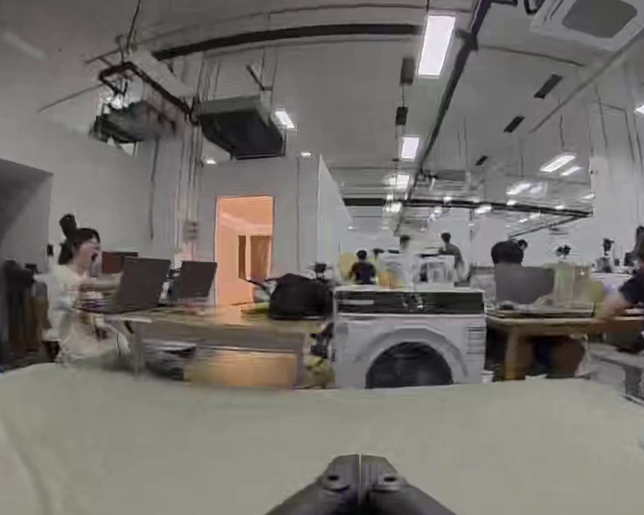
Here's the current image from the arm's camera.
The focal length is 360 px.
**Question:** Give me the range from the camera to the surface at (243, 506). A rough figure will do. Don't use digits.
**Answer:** Forty-one centimetres.

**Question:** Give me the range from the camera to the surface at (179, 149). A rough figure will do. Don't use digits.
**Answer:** Five hundred eighty-eight centimetres.

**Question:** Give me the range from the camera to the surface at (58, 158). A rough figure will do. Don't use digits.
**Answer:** Four hundred fifteen centimetres.

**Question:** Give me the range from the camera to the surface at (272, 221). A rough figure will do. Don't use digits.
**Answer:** Six hundred twenty-nine centimetres.

